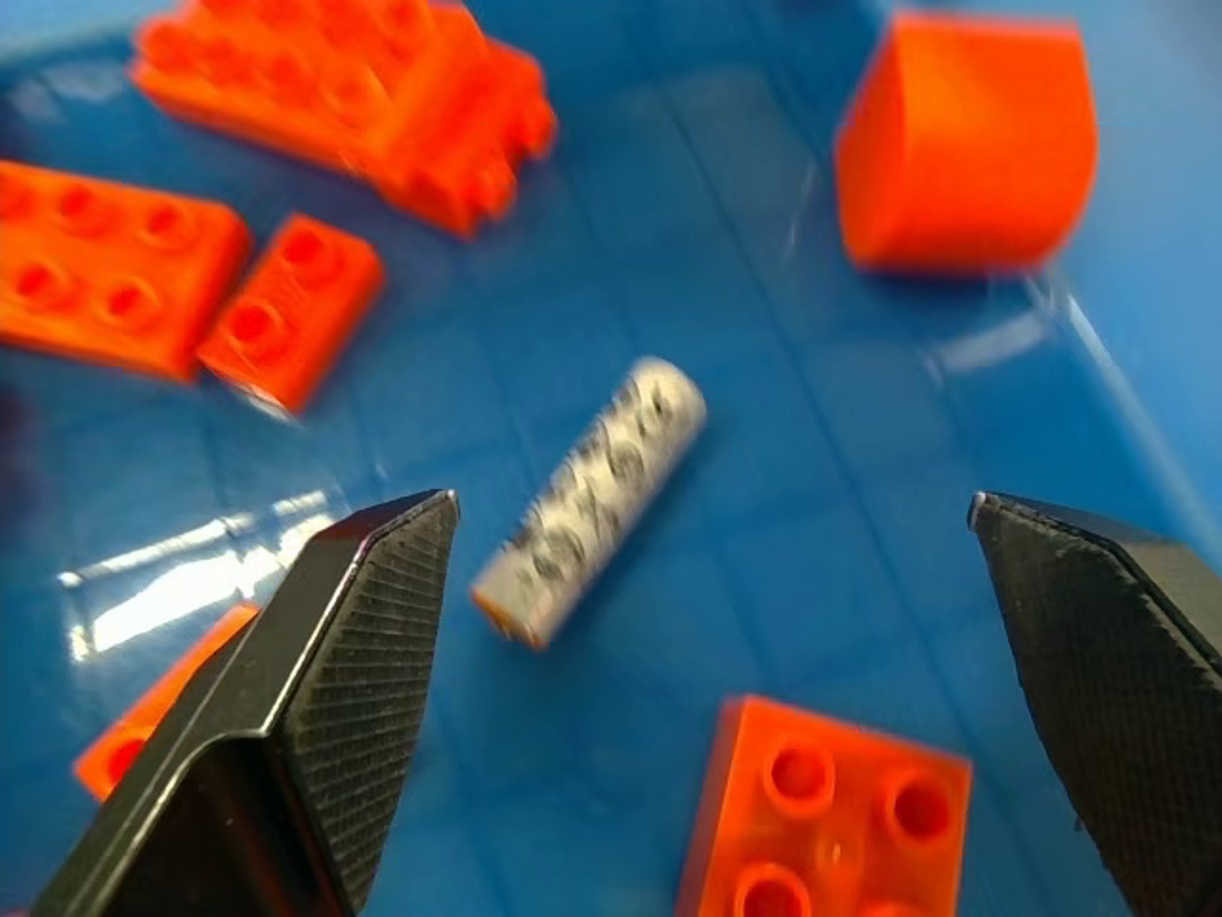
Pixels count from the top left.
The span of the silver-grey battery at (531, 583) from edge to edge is 1.6 centimeters.
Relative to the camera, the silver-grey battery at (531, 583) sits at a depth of 11.5 centimeters.
